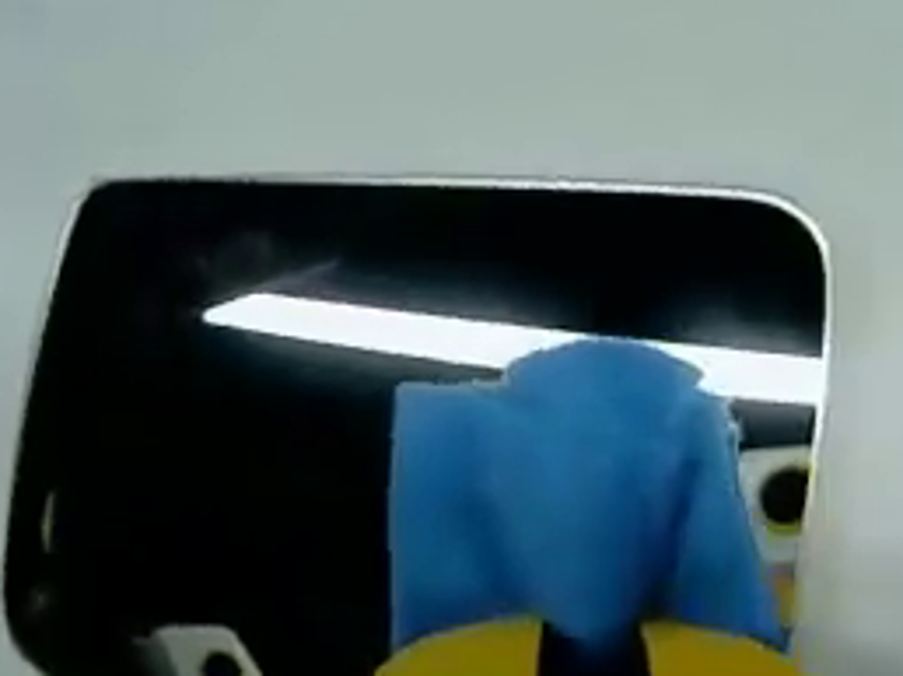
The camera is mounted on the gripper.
If this photo were printed and then turned round through a half circle, which side would the bright ceiling light strip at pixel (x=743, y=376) be on, right or left? left
With sorted(objs, key=lambda o: -o.x), would the bright ceiling light strip appear before or after a detection at the image's centre column? before
